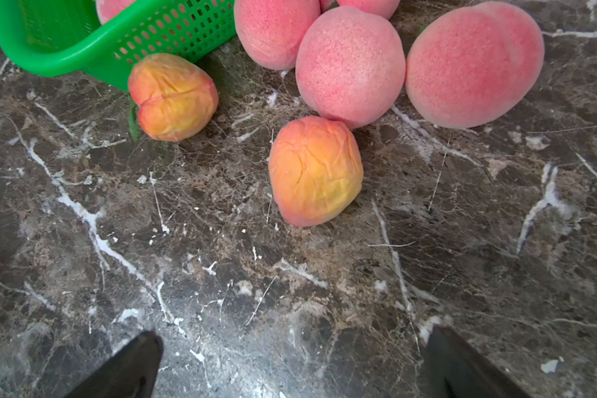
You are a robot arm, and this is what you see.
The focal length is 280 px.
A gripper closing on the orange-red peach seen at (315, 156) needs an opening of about 0.062 m.
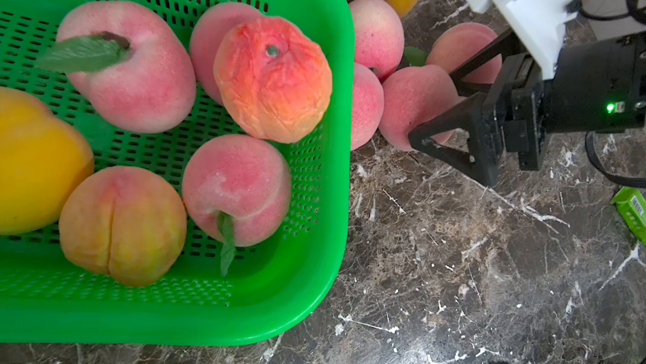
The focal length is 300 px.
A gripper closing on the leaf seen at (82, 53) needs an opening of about 0.020 m.
